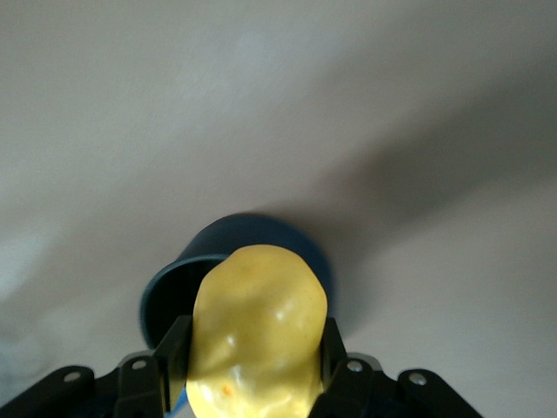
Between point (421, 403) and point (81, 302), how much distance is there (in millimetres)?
436

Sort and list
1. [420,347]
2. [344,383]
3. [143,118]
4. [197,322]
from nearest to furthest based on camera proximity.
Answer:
1. [344,383]
2. [197,322]
3. [143,118]
4. [420,347]

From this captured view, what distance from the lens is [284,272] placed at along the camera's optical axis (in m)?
0.14

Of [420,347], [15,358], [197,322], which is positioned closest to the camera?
[197,322]

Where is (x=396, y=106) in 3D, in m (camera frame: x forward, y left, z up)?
(0.257, -0.088, 0.079)

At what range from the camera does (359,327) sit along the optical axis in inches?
13.82

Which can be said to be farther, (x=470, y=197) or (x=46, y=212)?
(x=46, y=212)

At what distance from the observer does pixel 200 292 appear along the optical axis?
0.459 ft

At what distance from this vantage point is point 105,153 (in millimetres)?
322

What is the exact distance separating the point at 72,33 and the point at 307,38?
19.8 centimetres

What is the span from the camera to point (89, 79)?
29.4 cm

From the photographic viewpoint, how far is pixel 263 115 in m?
0.28

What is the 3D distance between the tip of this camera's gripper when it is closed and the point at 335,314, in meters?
0.20

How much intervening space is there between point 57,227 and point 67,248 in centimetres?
2.7

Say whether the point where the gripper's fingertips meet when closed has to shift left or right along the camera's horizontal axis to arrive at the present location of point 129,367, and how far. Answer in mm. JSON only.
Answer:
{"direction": "left", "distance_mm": 40}

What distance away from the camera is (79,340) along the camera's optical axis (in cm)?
44.6

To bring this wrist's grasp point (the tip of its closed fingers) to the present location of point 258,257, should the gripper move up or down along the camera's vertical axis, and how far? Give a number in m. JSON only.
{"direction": "up", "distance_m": 0.040}

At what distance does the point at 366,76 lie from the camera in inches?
9.90

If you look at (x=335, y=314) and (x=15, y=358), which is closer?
(x=335, y=314)

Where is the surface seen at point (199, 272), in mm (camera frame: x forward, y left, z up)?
(346, 83, -63)

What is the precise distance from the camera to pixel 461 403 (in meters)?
0.09

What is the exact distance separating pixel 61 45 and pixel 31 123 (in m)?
0.09

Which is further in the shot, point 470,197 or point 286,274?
point 470,197

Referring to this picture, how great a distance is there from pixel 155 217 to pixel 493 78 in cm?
31.4

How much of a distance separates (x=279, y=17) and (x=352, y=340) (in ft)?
1.03

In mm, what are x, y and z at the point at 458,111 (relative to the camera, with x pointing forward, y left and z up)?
(250, -133, 74)

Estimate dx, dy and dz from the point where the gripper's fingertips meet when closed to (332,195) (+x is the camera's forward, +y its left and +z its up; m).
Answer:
(0.133, -0.056, 0.073)
